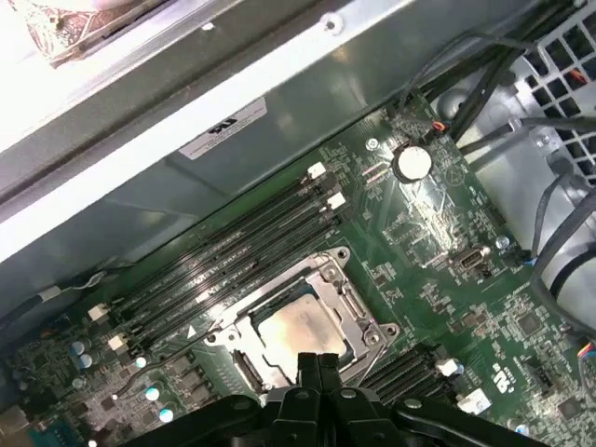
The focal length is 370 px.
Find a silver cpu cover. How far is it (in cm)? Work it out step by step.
Pixel: (309, 309)
Edges: (242, 374), (360, 298)
Size in the image = sqrt((360 - 242)^2 + (374 - 298)^2) = 140 px
Real size: about 8.3 cm
Distance from the camera = focal length * real size / size in the image = 370 * 8.3 / 140 = 21.9 cm
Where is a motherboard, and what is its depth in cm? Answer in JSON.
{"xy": [373, 255], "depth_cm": 22.5}
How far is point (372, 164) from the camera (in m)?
0.226
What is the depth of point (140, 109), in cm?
7.5
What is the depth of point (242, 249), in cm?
22.3
